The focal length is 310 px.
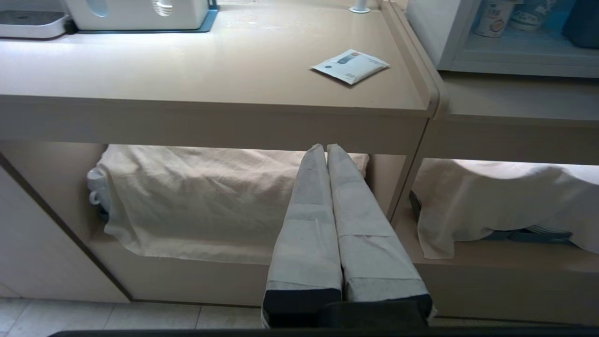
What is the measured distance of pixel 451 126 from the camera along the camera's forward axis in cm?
50.9

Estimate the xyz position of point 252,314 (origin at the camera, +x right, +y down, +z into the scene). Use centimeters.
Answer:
(-17.0, 52.4, 112.8)

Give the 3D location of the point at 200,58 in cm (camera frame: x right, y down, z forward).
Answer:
(-19.8, -22.8, 60.8)

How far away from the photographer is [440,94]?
18.67 inches

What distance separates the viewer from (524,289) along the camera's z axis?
3.042ft

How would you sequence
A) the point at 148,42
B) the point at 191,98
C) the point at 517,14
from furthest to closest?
the point at 148,42 > the point at 517,14 > the point at 191,98

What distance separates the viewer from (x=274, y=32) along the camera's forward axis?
711 mm

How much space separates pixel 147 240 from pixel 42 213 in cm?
25.1

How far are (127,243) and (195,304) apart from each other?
1.355 ft

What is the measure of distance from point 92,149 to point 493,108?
3.193 feet

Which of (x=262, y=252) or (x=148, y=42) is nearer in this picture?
(x=148, y=42)

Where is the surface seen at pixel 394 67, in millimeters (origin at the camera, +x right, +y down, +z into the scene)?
(184, -204, 587)

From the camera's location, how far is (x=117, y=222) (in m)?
0.872

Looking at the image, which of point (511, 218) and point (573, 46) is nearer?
point (573, 46)

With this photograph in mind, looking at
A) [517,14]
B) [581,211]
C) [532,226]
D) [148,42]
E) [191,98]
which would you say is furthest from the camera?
[532,226]

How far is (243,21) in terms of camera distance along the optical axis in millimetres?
768

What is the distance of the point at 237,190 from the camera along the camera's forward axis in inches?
32.19

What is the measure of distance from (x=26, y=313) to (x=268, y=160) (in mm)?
1119

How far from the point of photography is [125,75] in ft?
1.827

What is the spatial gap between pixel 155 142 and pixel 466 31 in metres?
0.576

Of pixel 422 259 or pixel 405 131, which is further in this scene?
pixel 422 259

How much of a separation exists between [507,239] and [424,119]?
0.634 meters

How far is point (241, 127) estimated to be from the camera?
526 millimetres
